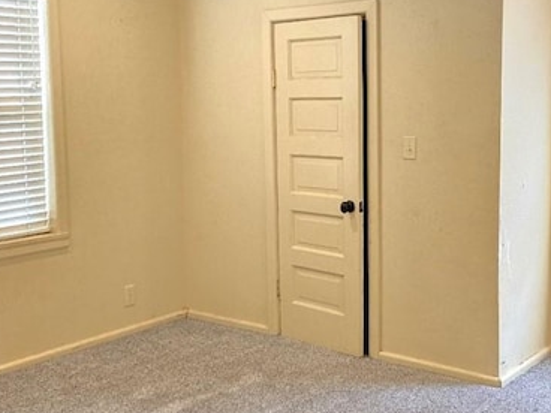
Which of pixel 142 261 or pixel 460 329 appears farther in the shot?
pixel 142 261

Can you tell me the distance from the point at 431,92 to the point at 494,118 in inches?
14.2

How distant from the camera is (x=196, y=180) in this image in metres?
4.89

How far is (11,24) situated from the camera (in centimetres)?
399

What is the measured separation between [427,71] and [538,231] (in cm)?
105

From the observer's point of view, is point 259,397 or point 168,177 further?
point 168,177

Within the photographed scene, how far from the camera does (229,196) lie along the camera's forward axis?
474 centimetres

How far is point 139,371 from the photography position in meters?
4.06

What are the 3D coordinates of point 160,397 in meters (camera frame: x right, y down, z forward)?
(-0.55, 0.92, 3.71)

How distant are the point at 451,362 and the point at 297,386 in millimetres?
806

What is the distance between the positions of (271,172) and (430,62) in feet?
3.97

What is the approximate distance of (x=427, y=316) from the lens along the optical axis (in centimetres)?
393

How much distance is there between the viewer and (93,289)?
4502mm

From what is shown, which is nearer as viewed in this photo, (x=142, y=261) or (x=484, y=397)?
(x=484, y=397)

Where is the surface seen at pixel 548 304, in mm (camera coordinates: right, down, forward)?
(1518, 544, 4140)

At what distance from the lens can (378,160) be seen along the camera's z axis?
13.1 feet

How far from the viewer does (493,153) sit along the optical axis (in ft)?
11.8

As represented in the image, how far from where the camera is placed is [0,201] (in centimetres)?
404

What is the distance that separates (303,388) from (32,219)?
174 cm

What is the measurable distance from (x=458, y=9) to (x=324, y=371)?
197 cm

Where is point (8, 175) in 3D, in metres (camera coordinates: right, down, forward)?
(-1.41, -0.16, 4.07)
